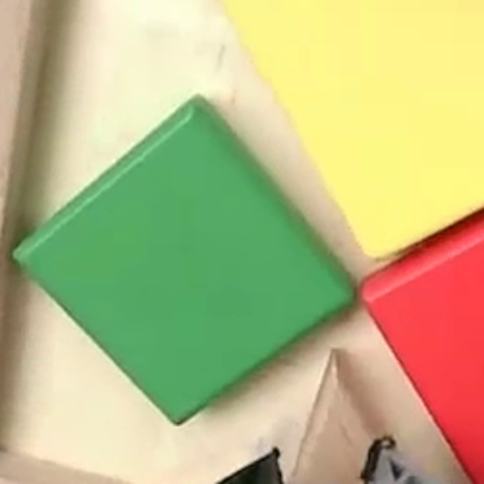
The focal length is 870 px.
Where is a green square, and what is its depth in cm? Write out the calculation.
Pixel: (182, 261)
Endpoints: (104, 172), (266, 361)
Span in pixels = sqrt((266 - 104)^2 + (361 - 172)^2) = 249 px
True span ≈ 3.5 cm
Depth = focal length * true span / span in pixels = 870 * 3.5 / 249 = 12.2 cm
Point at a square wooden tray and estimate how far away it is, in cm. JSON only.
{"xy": [91, 24], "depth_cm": 11.9}
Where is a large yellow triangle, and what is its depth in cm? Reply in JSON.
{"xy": [452, 43], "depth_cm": 11.2}
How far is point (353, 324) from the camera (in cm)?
13.6
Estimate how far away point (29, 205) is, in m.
0.129
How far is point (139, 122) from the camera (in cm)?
12.4
